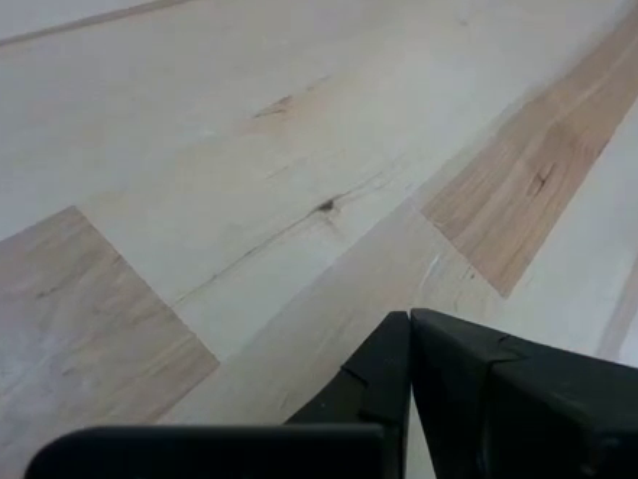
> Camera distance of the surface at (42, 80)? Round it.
The camera is 10 centimetres from the surface at (42, 80).
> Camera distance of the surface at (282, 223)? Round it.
The camera is 10 centimetres from the surface at (282, 223).
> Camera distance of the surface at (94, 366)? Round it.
The camera is 8 centimetres from the surface at (94, 366).
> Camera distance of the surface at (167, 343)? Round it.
The camera is 8 centimetres from the surface at (167, 343).
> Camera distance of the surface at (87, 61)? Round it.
The camera is 10 centimetres from the surface at (87, 61).
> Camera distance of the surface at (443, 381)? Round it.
The camera is 7 centimetres from the surface at (443, 381).
